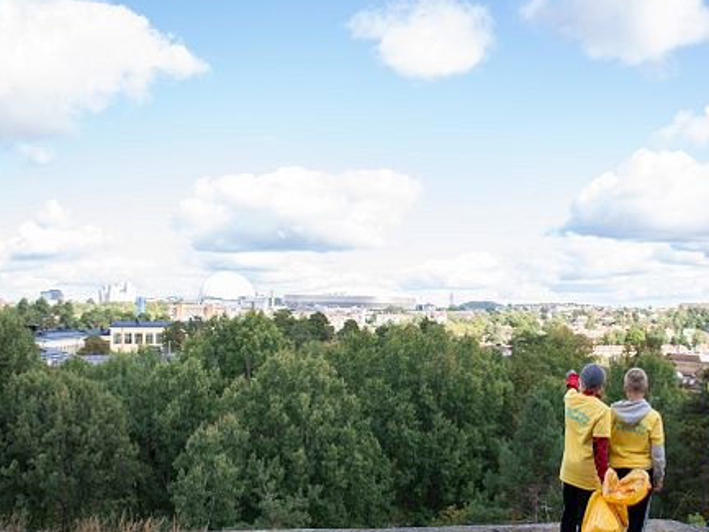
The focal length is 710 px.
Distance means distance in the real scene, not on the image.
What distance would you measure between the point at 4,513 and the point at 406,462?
744 inches

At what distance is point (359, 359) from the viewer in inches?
1714

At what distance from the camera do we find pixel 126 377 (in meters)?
39.4

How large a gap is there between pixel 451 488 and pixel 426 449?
2.36 meters

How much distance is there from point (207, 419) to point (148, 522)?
23704 mm

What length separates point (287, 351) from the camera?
36.5 m

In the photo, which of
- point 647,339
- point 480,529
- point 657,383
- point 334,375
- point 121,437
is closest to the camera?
point 480,529

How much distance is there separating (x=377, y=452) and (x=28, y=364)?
18293mm

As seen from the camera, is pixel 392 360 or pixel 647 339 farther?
pixel 647 339

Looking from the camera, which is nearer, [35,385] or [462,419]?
[35,385]

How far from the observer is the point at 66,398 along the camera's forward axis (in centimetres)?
2983

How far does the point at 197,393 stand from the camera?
3459cm

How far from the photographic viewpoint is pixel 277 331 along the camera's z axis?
43.0m

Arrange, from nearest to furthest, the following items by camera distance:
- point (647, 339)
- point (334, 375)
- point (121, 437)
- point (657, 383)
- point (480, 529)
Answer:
point (480, 529) < point (121, 437) < point (334, 375) < point (657, 383) < point (647, 339)

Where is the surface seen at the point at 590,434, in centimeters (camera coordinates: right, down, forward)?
(199, 142, 593)

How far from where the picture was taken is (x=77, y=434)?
29.0 metres

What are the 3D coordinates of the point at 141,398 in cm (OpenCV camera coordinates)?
(-1040, 652, 3565)

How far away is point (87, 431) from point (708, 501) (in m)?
26.0

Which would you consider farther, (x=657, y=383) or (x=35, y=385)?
(x=657, y=383)

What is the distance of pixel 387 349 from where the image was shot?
42847 millimetres

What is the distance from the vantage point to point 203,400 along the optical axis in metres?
34.3

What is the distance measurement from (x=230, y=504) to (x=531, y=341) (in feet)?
130

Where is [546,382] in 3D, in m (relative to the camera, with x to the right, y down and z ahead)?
(10.84, 6.56, 39.80)
